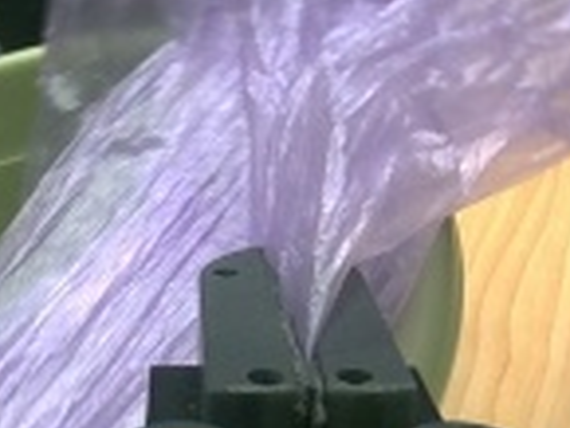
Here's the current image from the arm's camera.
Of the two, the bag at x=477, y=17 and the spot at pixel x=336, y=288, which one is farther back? The bag at x=477, y=17
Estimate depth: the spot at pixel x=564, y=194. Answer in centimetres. 46.3 cm
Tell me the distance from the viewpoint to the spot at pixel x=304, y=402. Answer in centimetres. 8.4 cm
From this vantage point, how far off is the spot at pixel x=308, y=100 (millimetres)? 130 mm
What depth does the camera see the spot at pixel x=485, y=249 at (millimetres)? 443 mm
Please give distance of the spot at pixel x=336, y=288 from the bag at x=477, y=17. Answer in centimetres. 5.3 cm
